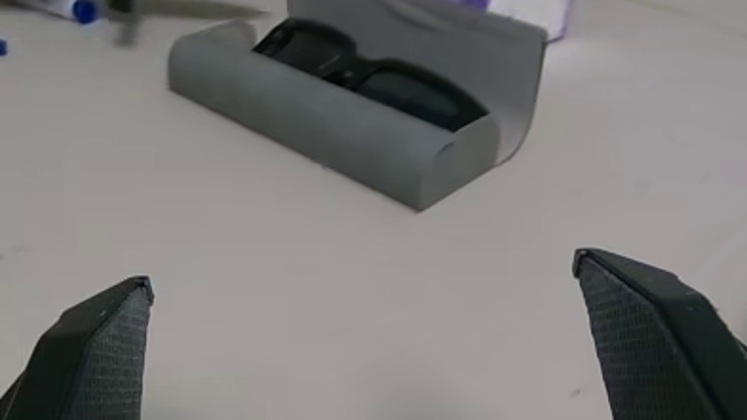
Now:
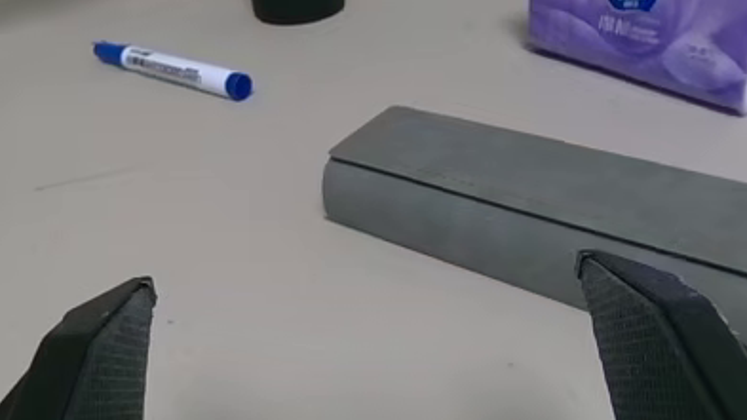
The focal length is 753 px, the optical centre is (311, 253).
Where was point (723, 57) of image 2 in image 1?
hidden
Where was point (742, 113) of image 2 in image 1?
hidden
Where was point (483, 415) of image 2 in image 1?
[264, 225]
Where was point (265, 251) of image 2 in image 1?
[104, 126]
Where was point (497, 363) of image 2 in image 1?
[277, 199]
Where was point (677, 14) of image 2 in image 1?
out of view
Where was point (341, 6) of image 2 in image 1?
out of view
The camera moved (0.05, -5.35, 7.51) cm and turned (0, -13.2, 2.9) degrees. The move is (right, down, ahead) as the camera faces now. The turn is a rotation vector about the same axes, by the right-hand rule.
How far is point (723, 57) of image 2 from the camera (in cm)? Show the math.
In image 1: hidden, so can't triangulate
Depth by eye ≈ 30.5 cm
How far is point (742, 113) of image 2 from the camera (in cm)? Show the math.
In image 1: hidden, so can't triangulate
Depth by eye ≈ 31.2 cm
